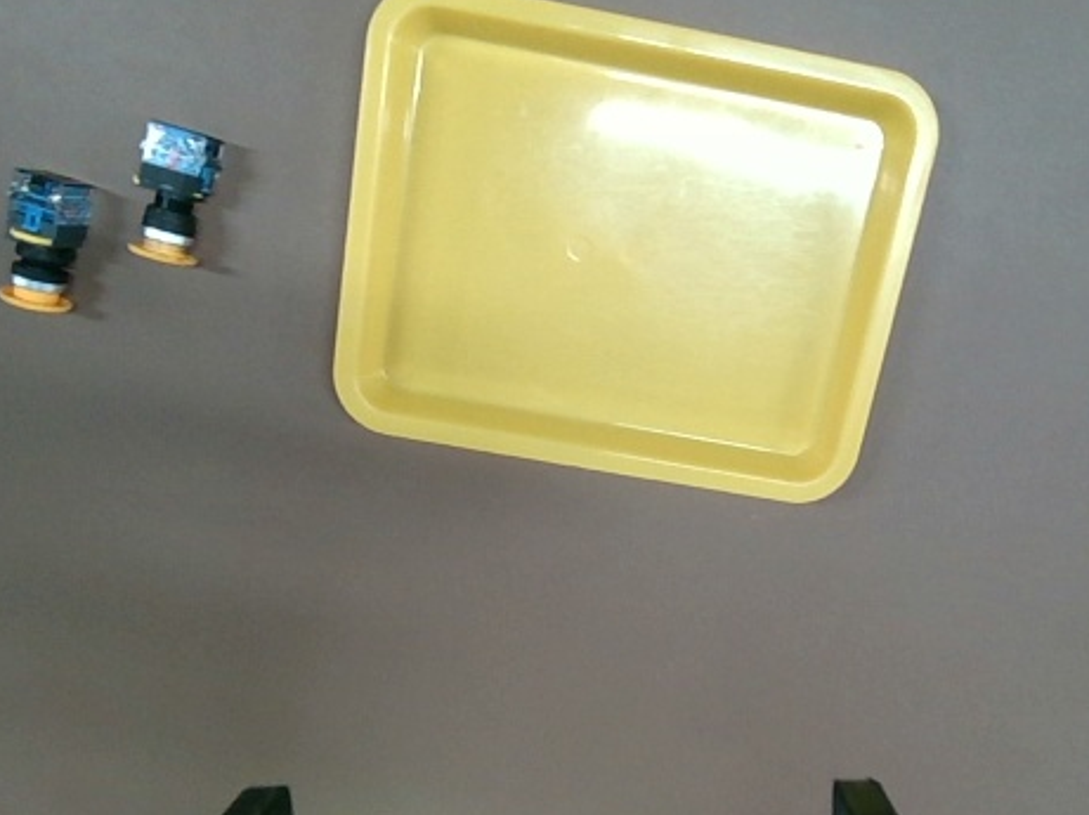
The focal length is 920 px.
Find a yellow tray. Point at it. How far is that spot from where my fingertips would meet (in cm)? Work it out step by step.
Where the fingertips would meet: at (564, 797), depth ≈ 16.4 cm
Yellow tray: at (631, 230), depth ≈ 56.4 cm
Ahead = object depth - fingertip depth = 56.4 - 16.4 = 40.0 cm
Right of the fingertips ≈ 1.5 cm
Down from the fingertips ≈ -20.4 cm
Total distance = sqrt(ahead^2 + right^2 + down^2) = sqrt(40.0^2 + 1.5^2 + (-20.4)^2) = 44.9 cm
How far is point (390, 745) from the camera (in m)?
0.660
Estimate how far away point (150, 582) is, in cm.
62.7
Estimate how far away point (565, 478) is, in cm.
60.6
